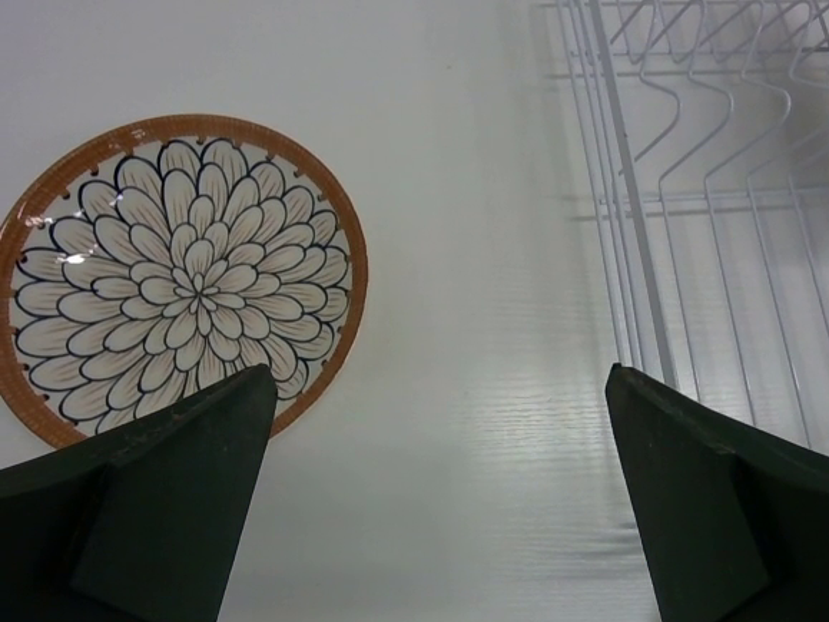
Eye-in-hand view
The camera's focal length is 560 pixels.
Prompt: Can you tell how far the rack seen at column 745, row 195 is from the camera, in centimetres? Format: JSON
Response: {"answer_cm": 38.6}

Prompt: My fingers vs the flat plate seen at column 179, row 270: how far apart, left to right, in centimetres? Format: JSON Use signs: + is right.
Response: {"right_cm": -16.1}

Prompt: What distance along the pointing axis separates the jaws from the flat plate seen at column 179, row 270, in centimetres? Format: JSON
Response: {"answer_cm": 15.1}

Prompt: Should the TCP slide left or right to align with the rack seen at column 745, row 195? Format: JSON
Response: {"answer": "right"}

